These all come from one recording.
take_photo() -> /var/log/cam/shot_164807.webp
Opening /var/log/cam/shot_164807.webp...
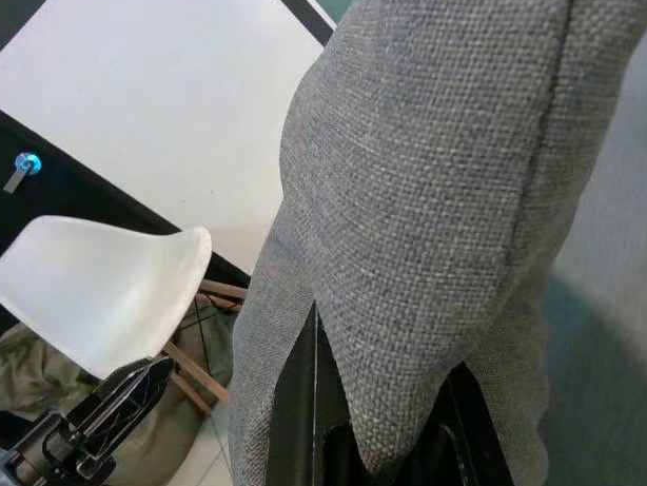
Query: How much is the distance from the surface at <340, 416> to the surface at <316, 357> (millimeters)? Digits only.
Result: 10
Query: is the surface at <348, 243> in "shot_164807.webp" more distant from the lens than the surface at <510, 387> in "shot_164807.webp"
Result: no
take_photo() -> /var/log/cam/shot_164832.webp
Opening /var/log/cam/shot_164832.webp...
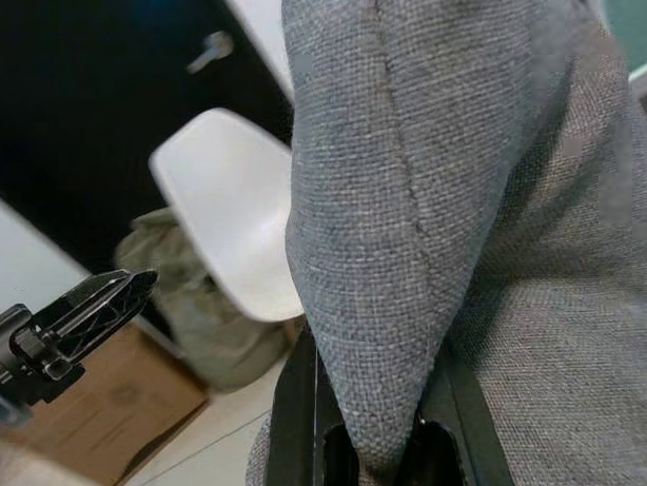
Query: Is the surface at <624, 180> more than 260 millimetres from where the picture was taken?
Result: no
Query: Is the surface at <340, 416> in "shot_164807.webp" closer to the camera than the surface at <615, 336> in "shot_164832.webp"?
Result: yes
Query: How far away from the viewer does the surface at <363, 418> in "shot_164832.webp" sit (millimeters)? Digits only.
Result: 64
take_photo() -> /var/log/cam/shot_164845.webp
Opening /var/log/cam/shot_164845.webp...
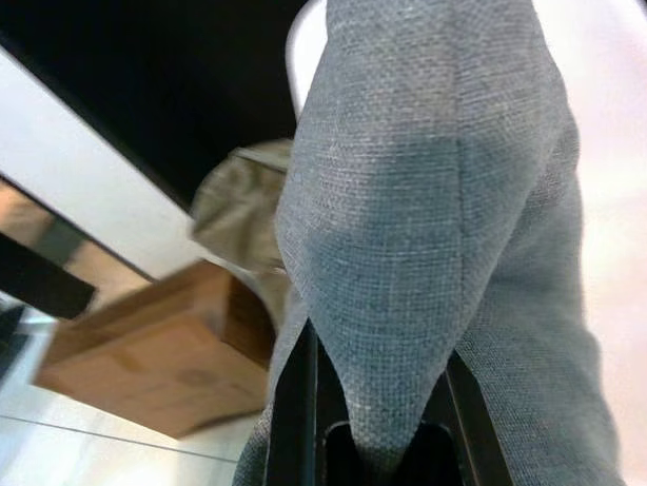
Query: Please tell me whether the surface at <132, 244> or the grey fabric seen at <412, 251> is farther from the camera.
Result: surface at <132, 244>
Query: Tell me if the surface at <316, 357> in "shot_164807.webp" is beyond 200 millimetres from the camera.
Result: no
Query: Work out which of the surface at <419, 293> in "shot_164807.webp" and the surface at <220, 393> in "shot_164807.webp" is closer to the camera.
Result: surface at <419, 293> in "shot_164807.webp"
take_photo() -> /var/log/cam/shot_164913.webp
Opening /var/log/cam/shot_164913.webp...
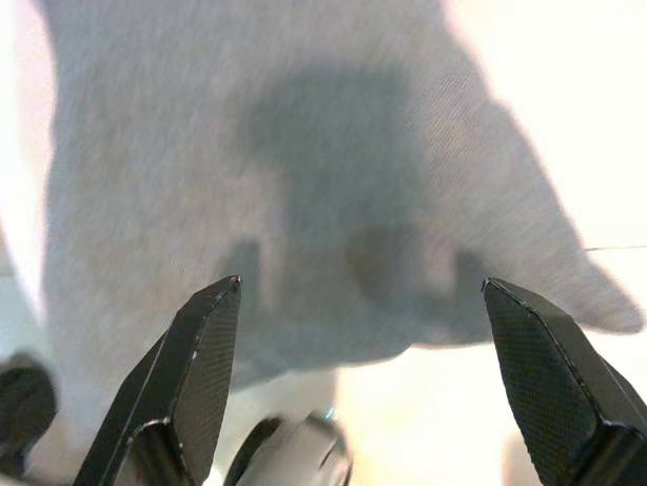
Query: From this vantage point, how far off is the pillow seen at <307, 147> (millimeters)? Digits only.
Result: 154
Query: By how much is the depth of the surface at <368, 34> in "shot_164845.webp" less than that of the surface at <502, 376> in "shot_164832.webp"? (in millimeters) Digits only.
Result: 35
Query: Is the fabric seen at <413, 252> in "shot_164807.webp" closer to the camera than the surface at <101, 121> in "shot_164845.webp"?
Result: yes
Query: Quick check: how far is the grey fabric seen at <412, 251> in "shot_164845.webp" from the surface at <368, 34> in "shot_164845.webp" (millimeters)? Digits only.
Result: 33
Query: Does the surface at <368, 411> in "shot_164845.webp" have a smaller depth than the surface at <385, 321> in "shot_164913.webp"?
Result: yes
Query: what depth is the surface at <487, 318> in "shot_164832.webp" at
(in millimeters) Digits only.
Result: 105
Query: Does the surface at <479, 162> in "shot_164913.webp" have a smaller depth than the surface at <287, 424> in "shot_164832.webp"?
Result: no
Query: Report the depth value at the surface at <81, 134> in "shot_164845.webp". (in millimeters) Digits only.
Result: 735
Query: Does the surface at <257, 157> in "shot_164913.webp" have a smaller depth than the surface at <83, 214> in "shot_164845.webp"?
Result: yes
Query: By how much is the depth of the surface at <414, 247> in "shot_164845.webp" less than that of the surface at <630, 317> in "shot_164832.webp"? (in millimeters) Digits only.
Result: 50
